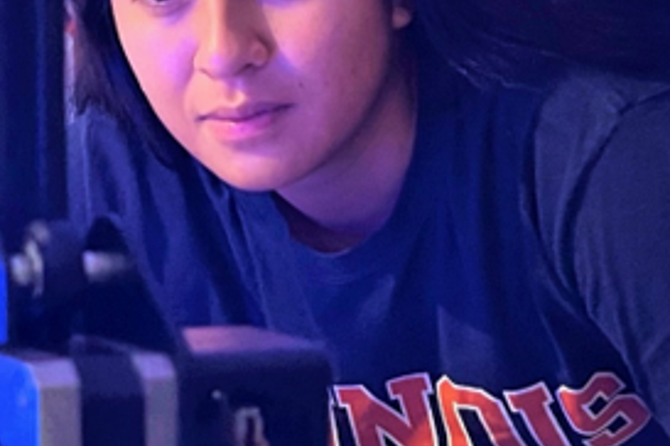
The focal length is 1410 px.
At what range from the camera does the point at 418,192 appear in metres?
1.04

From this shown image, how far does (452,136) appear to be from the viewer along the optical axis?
1.02 m

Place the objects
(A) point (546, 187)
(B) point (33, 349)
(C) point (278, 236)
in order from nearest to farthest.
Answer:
1. (B) point (33, 349)
2. (A) point (546, 187)
3. (C) point (278, 236)

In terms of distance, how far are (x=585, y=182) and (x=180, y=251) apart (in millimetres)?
392

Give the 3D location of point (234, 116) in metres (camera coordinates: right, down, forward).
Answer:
(-0.07, -0.07, 0.94)

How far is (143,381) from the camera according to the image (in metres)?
0.38

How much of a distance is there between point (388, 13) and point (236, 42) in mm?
158

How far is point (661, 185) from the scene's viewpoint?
870 millimetres

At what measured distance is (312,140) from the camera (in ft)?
3.26

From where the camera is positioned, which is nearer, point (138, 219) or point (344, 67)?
point (344, 67)

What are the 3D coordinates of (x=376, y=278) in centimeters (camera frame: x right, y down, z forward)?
(3, 4, 107)

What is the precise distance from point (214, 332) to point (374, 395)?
67 centimetres

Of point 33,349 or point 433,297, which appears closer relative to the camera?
point 33,349

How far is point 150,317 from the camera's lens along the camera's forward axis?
0.41 metres

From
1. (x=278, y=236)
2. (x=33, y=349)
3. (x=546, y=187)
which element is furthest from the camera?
(x=278, y=236)

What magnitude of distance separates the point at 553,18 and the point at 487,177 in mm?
121

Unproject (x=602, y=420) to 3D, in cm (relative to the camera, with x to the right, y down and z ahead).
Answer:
(19, 14, 106)

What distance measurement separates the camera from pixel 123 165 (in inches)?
45.8

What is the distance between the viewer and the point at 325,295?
1095mm

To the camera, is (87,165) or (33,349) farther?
(87,165)

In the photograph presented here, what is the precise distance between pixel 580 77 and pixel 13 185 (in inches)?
23.3

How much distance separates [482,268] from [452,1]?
189mm

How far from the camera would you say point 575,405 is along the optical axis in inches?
41.4
